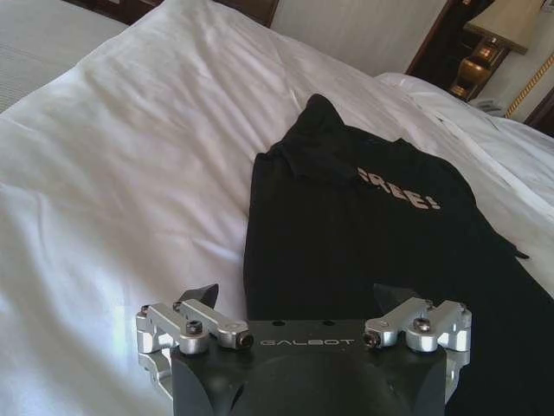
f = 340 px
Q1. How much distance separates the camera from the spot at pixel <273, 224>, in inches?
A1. 14.1

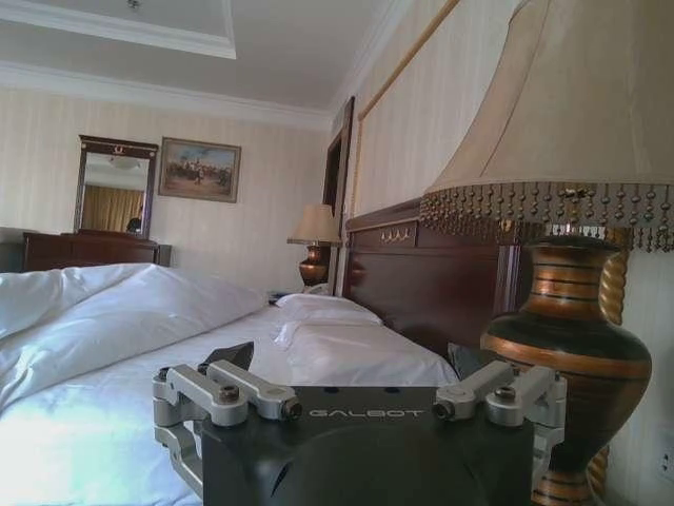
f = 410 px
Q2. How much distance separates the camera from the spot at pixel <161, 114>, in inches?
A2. 169.2

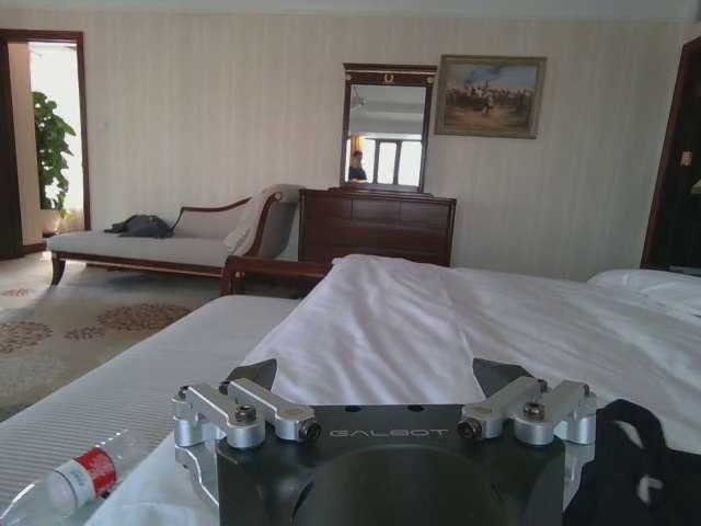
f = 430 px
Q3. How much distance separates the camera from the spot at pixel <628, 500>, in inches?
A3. 14.9

